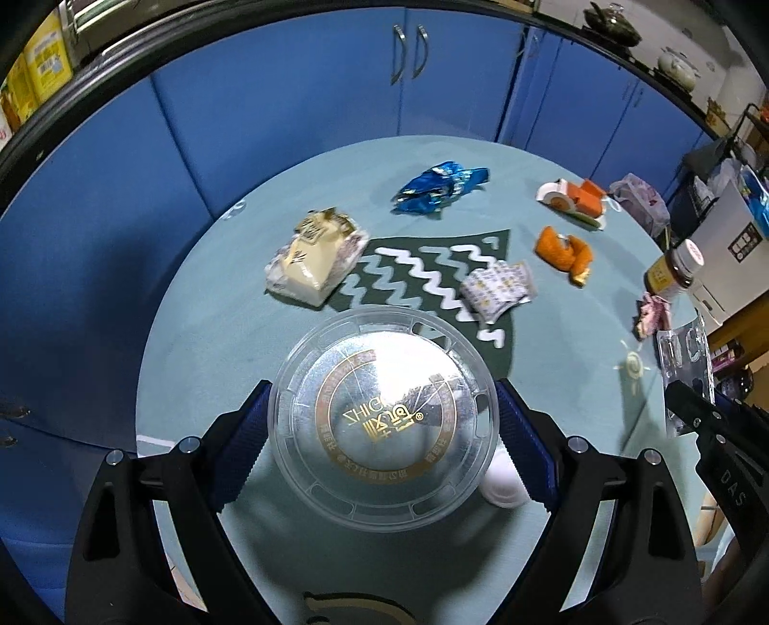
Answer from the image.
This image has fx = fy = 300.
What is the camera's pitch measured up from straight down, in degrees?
28°

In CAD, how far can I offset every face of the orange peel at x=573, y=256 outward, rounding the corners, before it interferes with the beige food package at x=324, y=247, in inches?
5.4 in

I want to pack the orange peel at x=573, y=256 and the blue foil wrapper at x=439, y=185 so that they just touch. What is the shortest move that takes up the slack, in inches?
2.8 in

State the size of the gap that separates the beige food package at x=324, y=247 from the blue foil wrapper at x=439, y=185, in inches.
1.4 in

